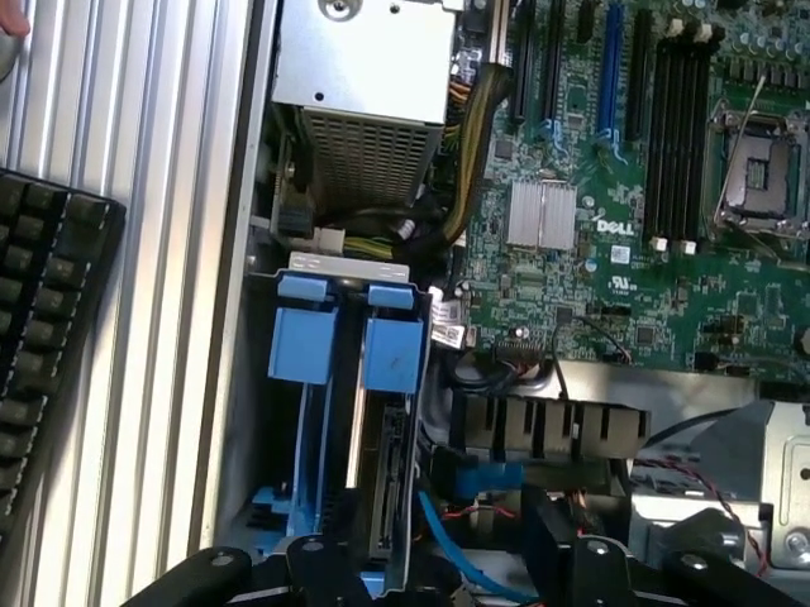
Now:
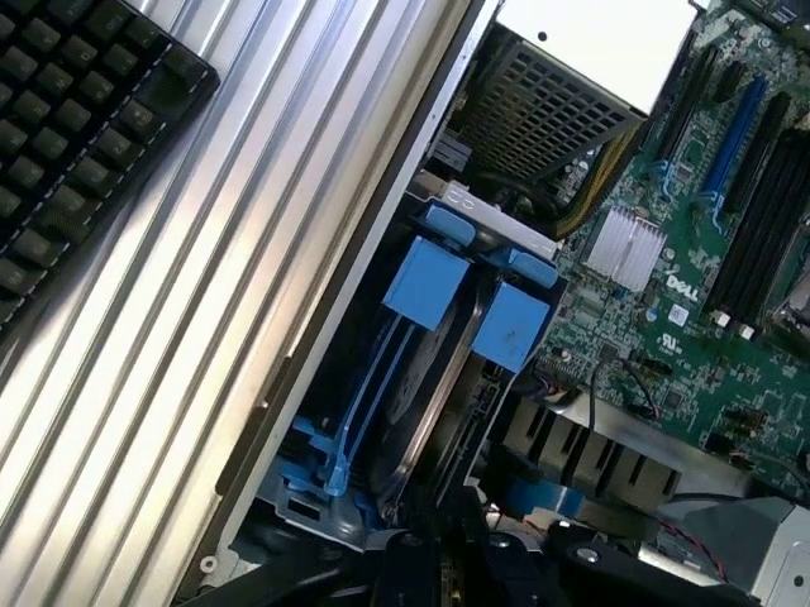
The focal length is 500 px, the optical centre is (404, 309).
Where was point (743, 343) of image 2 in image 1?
[694, 257]
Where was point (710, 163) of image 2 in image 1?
[597, 102]
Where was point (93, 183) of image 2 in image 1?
[44, 341]
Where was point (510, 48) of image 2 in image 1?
[301, 114]
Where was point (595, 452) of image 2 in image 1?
[557, 420]
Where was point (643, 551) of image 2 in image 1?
[637, 496]
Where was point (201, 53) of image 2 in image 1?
[102, 191]
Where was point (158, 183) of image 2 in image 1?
[107, 314]
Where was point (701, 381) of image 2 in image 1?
[667, 307]
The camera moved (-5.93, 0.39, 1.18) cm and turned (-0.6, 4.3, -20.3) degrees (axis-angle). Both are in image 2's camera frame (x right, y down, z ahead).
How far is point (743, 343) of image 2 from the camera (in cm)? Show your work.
In image 1: (694, 257)
Lens distortion: small
Corrected for the turn = (694, 257) rotated by (0.6, -4.3, 20.3) degrees = (647, 347)
Parallax in x = 647 - 743 = -96 px
Pixels from centre = 647 - 404 = 243 px
Depth = (focal length × move right - pixels from centre × move ahead) / parallax = (500 × (-5.93) - 243 × 1.18) / (-96) = (-2965 - 286.74) / (-96) = -3251.74 / (-96) = 33.9 cm
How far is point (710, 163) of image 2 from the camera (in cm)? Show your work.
In image 1: (597, 102)
Lens distortion: small
Corrected for the turn = (597, 102) rotated by (0.6, -4.3, 20.3) degrees = (615, 174)
Parallax in x = 615 - 710 = -95 px
Pixels from centre = 615 - 404 = 211 px
Depth = (focal length × move right - pixels from centre × move ahead) / parallax = (500 × (-5.93) - 211 × 1.18) / (-95) = (-2965 - 248.98) / (-95) = -3213.98 / (-95) = 33.8 cm
